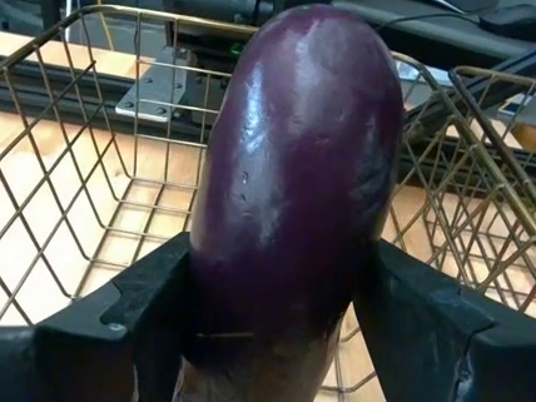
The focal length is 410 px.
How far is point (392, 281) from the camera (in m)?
0.079
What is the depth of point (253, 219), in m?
0.072
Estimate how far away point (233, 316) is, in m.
0.078
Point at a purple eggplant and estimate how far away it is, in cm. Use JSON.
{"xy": [301, 170], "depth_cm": 6.9}
